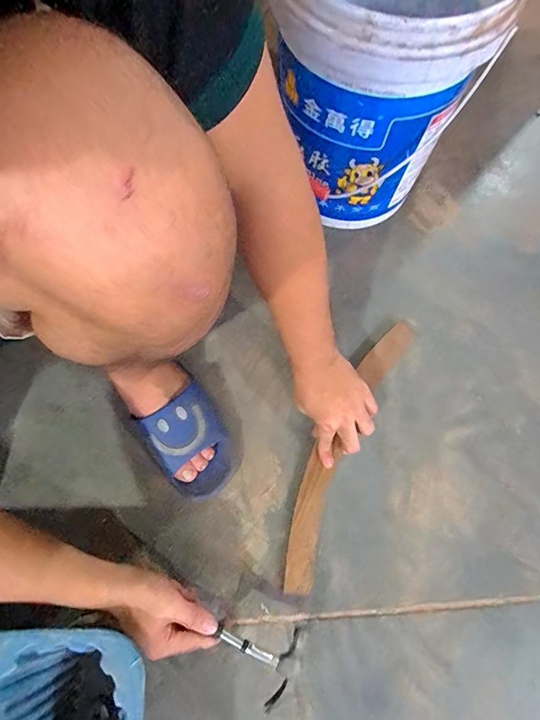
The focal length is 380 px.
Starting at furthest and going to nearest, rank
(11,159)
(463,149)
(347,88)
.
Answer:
1. (463,149)
2. (347,88)
3. (11,159)

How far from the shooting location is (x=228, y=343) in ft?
2.108

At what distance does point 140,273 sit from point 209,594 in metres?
0.505

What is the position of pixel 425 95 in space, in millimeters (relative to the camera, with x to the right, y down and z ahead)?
(188, -319, 474)

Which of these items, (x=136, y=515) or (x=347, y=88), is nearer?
(x=347, y=88)

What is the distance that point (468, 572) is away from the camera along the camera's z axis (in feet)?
1.783

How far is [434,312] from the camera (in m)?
0.681

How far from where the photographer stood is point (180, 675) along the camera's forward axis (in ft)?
1.633

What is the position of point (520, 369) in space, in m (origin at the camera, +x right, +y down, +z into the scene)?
(0.430, 0.018, 0.653)

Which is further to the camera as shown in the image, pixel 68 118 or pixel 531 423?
pixel 531 423

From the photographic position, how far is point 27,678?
403 millimetres

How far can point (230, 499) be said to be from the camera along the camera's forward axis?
568mm

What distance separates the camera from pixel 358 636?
0.510m

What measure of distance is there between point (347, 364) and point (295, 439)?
147 mm

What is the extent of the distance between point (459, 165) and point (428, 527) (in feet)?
2.391

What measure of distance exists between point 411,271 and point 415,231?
0.091 metres

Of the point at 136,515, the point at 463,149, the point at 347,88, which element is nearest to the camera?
the point at 347,88

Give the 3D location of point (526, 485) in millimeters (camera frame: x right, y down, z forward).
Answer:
(405, 199, 593)

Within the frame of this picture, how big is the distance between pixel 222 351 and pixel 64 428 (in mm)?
270

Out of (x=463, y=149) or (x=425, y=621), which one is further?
(x=463, y=149)

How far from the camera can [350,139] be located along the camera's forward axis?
542 millimetres

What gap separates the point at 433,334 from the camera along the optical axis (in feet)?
2.197

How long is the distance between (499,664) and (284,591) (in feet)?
1.041
